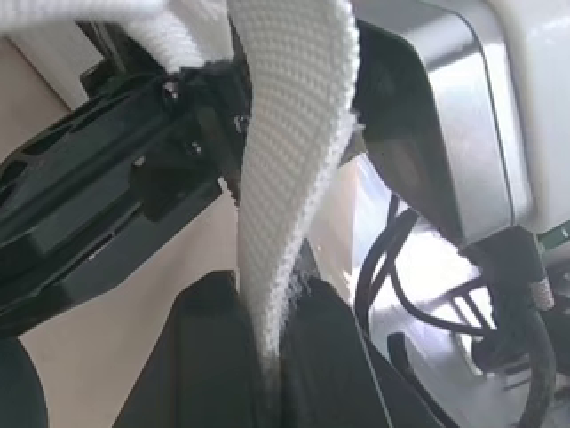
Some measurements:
Prompt: Now find how far the spot at pixel (309, 105) is from the spot at pixel (208, 121). Report lengths in metres.
Response: 0.073 meters

Prompt: What's the camera depth reading for the spot at pixel (322, 302), in metres?
Response: 0.078 meters

Prompt: Find a white strap and give the pixel.
Response: (297, 70)

